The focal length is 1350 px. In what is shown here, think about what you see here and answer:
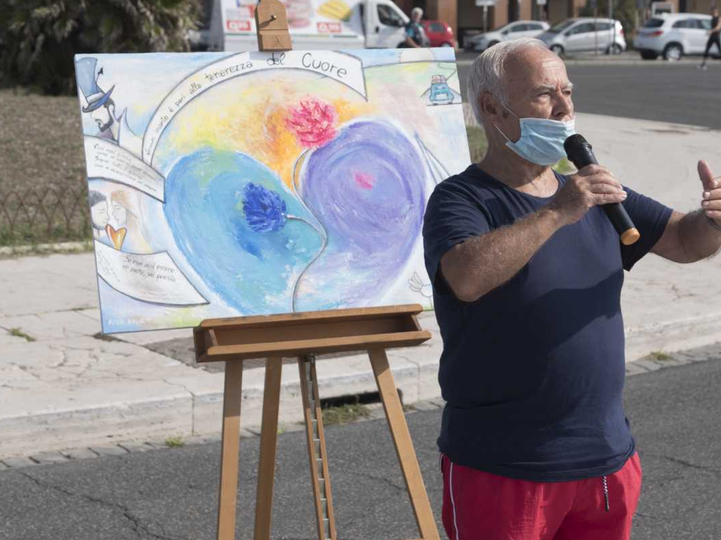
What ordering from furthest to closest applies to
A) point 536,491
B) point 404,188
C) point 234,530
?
1. point 404,188
2. point 234,530
3. point 536,491

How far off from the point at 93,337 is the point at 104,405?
1.51 meters

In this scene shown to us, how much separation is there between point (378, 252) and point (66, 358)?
10.8 ft

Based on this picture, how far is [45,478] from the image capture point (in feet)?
19.2

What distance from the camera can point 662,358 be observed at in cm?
794

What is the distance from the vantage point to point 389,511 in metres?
5.36

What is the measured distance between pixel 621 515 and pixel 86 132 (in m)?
2.22

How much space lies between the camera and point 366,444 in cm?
629

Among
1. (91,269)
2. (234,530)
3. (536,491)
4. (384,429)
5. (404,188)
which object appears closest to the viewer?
(536,491)

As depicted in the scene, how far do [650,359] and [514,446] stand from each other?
5035 millimetres

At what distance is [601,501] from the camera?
123 inches

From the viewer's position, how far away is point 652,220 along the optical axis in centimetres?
340

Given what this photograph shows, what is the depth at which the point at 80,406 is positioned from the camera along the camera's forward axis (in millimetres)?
6394

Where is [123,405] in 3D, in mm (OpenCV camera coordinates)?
(-1126, 642, 6446)

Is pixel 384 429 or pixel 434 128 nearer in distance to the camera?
pixel 434 128

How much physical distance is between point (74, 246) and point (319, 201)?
641 centimetres

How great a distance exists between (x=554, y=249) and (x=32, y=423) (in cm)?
382

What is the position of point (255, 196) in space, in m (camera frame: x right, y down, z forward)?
(-0.35, -0.25, 4.52)

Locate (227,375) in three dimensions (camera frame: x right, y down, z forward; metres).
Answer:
(-0.40, 0.32, 4.06)

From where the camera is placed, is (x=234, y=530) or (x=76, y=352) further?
(x=76, y=352)

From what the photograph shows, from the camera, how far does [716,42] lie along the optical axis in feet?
146

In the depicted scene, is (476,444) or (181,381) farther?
(181,381)

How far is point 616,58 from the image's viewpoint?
47.2 meters
